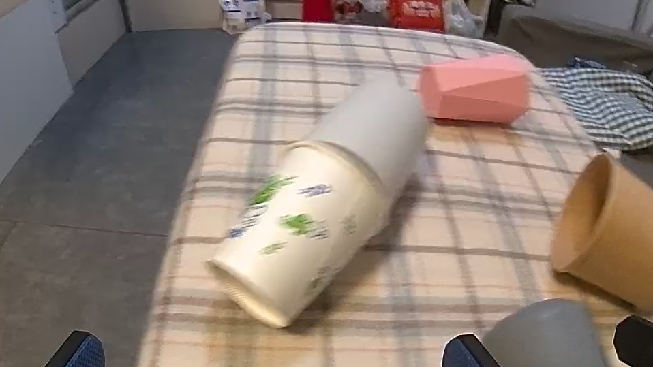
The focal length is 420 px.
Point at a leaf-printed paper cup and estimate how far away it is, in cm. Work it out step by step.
Pixel: (315, 211)
Edge pixels: (256, 194), (337, 271)
Size in the image = √((337 − 256)² + (271 − 194)²) = 112 px
Real size ≈ 5.7 cm
Depth = focal length × real size ÷ size in the image = 420 × 5.7 ÷ 112 = 21.4 cm
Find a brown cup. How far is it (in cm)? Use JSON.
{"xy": [619, 235], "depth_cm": 18.6}
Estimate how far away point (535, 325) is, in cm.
15.8
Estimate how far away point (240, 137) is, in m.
0.346
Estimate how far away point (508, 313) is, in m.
0.228
